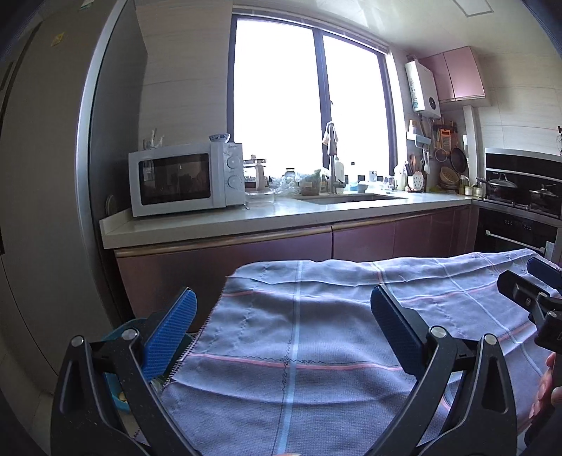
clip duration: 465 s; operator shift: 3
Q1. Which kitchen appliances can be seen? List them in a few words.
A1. Fridge, microwave, stove with oven

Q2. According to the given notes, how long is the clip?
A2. The clip lasts 465 s.

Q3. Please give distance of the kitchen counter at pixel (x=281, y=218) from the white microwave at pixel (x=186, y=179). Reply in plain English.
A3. The 3D distance between the kitchen counter at pixel (x=281, y=218) and the white microwave at pixel (x=186, y=179) comes to 37.3 cm.

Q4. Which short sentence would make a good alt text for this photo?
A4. A gripper is held over a cloth-covered table in a kitchen with a bright window.

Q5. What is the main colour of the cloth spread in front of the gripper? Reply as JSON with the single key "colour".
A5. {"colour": "blue"}

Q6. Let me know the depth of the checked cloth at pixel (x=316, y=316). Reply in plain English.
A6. Relative to the camera, the checked cloth at pixel (x=316, y=316) sits at a depth of 29.2 cm.

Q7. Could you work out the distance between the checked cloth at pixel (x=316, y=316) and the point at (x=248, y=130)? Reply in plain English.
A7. Between the checked cloth at pixel (x=316, y=316) and the point at (x=248, y=130), the distance is 120.0 cm.

